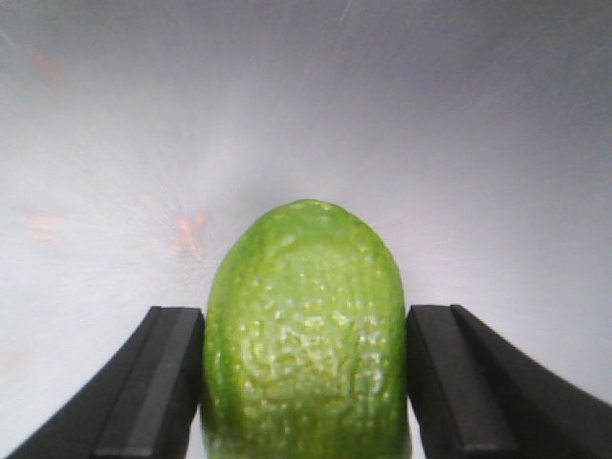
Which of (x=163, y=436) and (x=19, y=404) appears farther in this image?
(x=19, y=404)

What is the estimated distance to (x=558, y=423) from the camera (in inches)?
2.63

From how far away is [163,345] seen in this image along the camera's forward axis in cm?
9.8

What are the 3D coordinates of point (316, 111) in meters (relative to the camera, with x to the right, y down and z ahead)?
(0.004, -0.043, 0.196)

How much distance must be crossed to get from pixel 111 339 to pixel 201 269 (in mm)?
44

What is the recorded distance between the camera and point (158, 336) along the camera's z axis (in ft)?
0.330

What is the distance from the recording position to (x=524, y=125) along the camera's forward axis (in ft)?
0.668

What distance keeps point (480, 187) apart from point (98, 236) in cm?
15.9

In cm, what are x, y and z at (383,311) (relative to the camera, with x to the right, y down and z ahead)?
(1.8, 2.2, 10.6)

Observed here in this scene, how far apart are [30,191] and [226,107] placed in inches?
3.31

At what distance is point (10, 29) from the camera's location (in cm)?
18.9

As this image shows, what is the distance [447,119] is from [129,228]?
139 mm

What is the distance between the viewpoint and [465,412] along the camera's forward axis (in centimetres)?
8.0

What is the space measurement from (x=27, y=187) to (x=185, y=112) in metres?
0.069

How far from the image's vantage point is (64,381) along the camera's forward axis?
18.5 cm

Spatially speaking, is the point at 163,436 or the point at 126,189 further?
the point at 126,189

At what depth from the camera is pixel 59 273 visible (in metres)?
0.186

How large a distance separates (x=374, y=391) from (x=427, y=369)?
1.3 centimetres

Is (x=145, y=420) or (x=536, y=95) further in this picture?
(x=536, y=95)

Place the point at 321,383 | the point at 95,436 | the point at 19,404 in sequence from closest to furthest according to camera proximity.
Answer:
the point at 95,436 → the point at 321,383 → the point at 19,404

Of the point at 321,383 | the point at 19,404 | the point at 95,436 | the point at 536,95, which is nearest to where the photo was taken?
the point at 95,436

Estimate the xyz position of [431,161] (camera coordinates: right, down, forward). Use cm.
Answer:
(5.4, -2.3, 20.0)

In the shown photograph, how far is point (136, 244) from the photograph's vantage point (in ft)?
0.619
